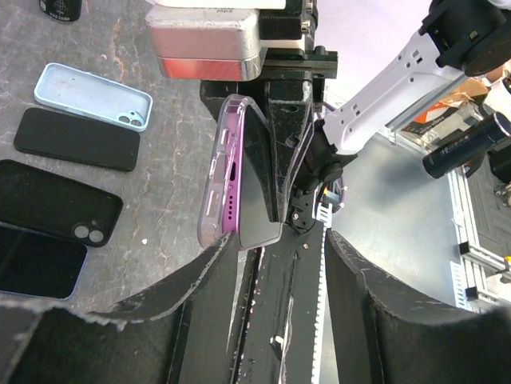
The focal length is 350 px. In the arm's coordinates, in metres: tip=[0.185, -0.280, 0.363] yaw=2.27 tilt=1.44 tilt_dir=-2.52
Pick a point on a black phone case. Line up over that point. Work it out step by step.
Black phone case: at (24, 196)
Spot straight below the gripper: (147, 341)
Gap right in the image ≈ -0.175 m
Gap up in the image ≈ 0.152 m
Image right, in the arm's axes = (cos(yaw), sin(yaw)) = (cos(2.27), sin(2.27)) = (-0.644, 0.765)
Image up, in the arm's axes = (-sin(yaw), cos(yaw)) = (-0.765, -0.644)
Move = gap right × image right + gap up × image up = -0.175 × (-0.644, 0.765) + 0.152 × (-0.765, -0.644) = (-0.004, -0.232) m
Goal = tip + move = (0.185, -0.280) + (-0.004, -0.232) = (0.181, -0.512) m
Distance to move = √((-0.004)² + (-0.232)²) = 0.232 m
Lined up before the move (within 0.02 m)? 0.232 ≥ 0.02, so no
